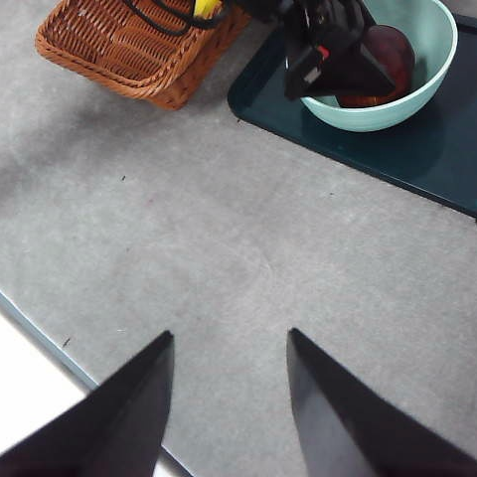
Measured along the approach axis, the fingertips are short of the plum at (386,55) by 9.3in.
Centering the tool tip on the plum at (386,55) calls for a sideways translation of 4.3in to the right.
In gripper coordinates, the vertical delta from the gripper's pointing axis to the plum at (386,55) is 3.0in up.
